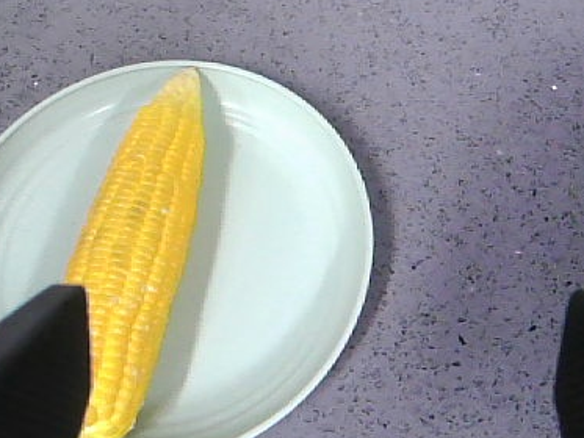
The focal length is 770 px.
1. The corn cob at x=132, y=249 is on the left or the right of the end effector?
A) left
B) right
A)
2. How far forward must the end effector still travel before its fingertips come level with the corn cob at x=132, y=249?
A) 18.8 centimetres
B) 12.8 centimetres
A)
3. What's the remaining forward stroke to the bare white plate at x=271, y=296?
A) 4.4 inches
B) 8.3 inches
B)
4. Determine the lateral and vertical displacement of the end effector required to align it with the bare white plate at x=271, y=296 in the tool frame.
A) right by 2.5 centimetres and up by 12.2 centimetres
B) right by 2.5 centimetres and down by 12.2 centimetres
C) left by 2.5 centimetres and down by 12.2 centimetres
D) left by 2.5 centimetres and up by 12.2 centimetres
C)
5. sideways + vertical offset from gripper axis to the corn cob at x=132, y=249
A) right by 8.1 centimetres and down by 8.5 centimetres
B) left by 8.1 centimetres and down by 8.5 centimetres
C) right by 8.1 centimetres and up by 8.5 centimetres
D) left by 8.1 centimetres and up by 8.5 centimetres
B)
